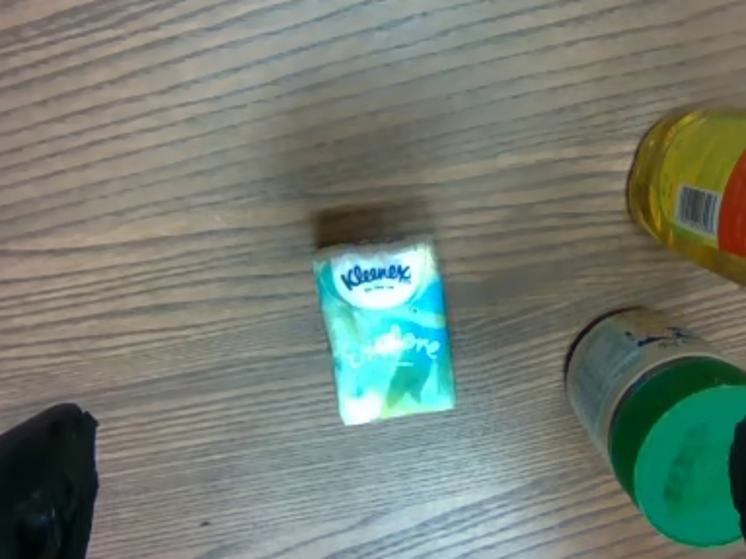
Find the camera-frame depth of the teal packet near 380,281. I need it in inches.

roughly 10.3 in

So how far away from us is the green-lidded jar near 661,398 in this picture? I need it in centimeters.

roughly 22.8 cm

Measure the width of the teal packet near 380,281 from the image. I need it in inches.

roughly 1.9 in

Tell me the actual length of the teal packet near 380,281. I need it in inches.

roughly 3.0 in

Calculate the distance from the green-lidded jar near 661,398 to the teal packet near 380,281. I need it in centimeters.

roughly 11.6 cm

